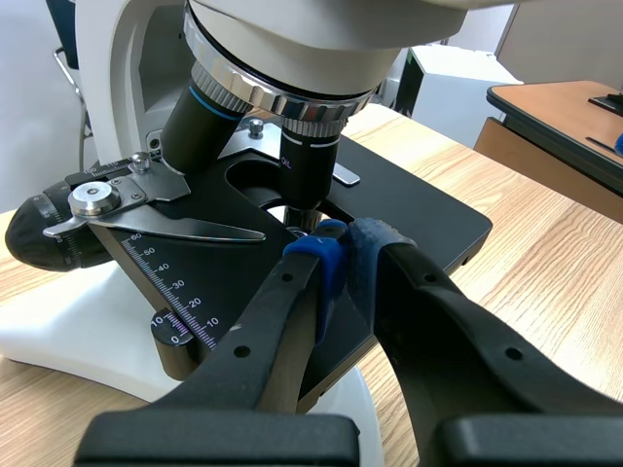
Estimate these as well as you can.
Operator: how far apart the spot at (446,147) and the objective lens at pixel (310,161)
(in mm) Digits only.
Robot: 558
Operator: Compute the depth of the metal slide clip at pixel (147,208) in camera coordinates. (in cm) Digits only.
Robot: 15.5
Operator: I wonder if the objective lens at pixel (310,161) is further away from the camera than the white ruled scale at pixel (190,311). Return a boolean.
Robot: true
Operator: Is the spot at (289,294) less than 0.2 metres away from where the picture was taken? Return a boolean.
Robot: true
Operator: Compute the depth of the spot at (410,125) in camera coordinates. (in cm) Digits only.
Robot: 69.2
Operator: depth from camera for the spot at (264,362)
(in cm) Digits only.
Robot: 6.9
